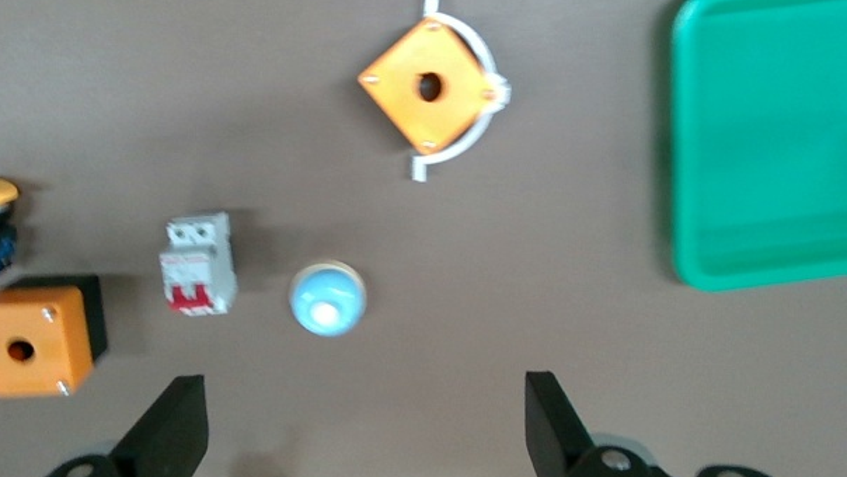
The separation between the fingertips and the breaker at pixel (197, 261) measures 28.9 centimeters.
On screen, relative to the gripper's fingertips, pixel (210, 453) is lower.
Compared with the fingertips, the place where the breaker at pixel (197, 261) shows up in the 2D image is higher.
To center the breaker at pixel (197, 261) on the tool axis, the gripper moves 14.3 centimeters left and 2.7 centimeters down.
